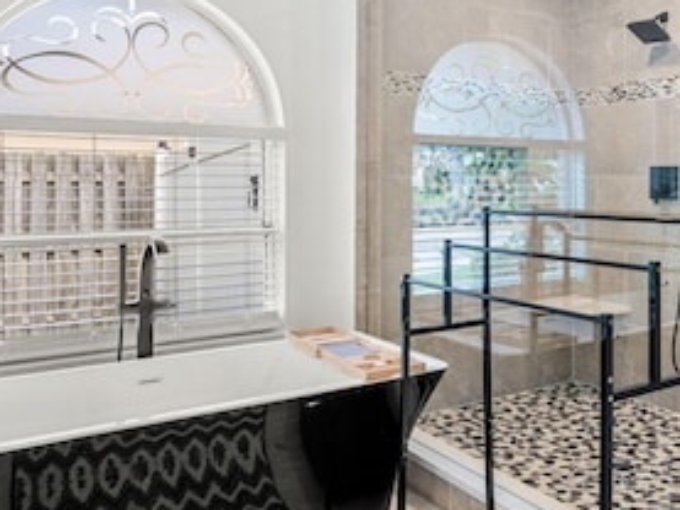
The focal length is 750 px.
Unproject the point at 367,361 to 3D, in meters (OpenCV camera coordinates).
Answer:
(0.12, 0.40, 2.97)

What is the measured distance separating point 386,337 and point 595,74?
1.56 metres

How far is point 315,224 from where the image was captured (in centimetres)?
363

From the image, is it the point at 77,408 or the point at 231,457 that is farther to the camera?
the point at 77,408

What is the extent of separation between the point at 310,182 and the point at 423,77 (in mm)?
734

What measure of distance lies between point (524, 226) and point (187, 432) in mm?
1468

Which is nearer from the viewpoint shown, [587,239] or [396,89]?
[587,239]

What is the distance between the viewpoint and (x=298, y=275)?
3.60 m

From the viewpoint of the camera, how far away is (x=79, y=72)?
125 inches

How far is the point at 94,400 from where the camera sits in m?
3.02

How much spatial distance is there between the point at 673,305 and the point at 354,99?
69.1 inches

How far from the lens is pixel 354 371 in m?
2.88

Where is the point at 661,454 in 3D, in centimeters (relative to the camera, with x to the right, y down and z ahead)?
(130, 81, 293)

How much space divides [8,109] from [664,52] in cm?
250

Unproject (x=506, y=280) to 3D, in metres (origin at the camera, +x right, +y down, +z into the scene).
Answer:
(0.65, 0.10, 2.82)

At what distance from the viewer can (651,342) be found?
6.97ft

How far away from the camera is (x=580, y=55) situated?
9.33 feet

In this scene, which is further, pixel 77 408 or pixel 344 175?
pixel 344 175

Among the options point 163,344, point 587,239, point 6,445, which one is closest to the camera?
point 6,445

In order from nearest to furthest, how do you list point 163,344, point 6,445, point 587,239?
point 6,445
point 587,239
point 163,344

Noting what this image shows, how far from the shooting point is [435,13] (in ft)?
10.9

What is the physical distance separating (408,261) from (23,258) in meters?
1.58

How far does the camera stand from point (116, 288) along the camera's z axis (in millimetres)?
3339
